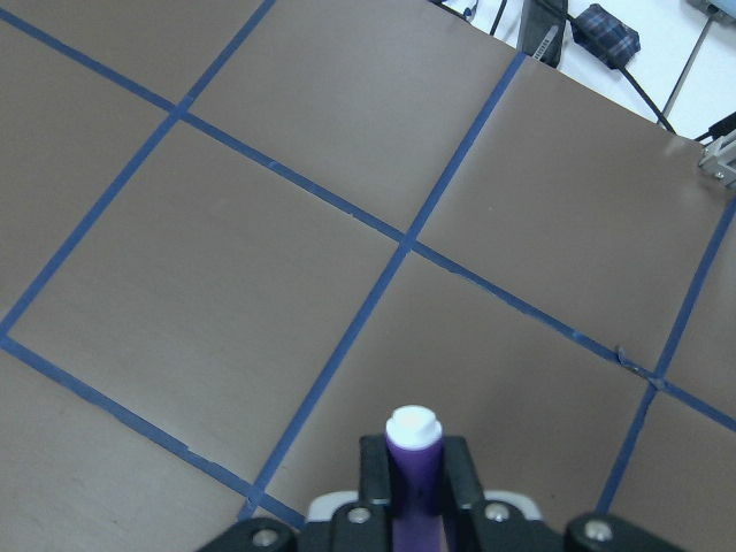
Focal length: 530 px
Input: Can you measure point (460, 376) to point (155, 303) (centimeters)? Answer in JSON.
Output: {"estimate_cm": 25.7}
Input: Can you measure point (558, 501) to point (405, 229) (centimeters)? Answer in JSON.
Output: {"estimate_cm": 25.5}
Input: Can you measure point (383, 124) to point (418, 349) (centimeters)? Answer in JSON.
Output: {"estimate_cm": 21.1}
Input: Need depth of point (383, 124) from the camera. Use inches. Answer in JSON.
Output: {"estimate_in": 19.6}
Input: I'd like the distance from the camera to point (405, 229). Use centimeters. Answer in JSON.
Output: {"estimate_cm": 47.2}
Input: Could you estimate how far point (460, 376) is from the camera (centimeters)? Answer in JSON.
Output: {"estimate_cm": 44.1}
